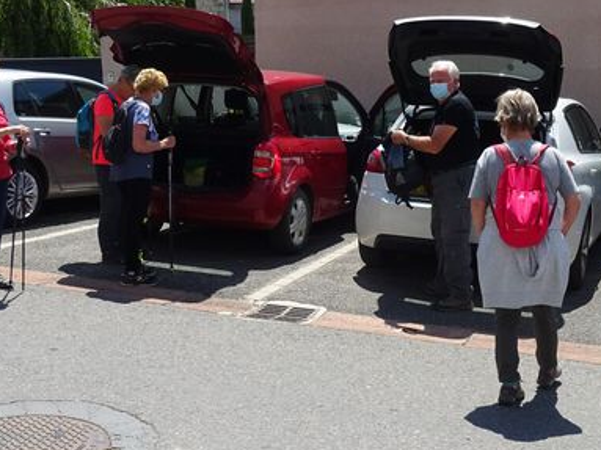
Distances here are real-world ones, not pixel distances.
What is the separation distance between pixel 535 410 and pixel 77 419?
238 centimetres

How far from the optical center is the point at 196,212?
28.1ft

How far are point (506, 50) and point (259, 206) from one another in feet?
8.02

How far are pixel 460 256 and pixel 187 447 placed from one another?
317 centimetres

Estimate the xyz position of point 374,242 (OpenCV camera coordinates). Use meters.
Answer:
(0.61, 0.14, 7.83)

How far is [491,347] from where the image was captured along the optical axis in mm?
6231

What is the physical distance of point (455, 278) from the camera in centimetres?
705

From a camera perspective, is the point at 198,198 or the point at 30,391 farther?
the point at 198,198

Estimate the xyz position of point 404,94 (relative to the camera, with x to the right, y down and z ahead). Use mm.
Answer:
(889, -1114, 8203)

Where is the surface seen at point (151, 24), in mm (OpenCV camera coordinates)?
(-1230, -1662, 8059)

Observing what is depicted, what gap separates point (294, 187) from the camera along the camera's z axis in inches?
337

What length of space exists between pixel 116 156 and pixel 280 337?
2.17 meters

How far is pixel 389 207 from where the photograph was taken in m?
7.64

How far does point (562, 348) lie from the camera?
6.27 m

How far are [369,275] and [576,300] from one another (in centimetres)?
175

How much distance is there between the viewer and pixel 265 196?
832 centimetres

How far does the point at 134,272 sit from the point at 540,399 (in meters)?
3.69

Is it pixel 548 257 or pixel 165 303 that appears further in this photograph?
pixel 165 303

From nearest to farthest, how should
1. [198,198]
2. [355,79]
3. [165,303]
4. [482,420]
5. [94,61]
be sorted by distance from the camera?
[482,420] < [165,303] < [198,198] < [355,79] < [94,61]

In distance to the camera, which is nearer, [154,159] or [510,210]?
[510,210]

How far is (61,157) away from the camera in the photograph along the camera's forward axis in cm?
1040

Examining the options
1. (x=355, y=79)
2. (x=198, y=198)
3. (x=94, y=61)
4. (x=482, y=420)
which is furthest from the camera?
(x=94, y=61)

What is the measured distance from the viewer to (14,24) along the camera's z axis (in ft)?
81.5
